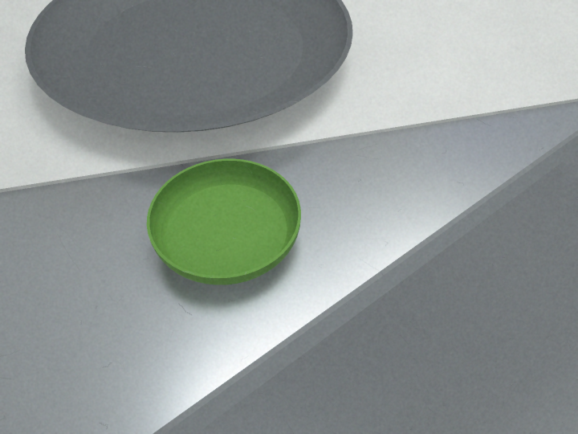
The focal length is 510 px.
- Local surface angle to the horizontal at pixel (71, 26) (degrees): 25
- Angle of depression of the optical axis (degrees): 51
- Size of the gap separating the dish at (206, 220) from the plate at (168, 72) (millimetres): 18
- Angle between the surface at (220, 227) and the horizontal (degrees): 0
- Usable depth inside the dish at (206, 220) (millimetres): 13
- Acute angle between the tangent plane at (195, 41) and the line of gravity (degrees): 90
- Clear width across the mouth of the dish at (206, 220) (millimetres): 71
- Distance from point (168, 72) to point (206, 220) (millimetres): 125
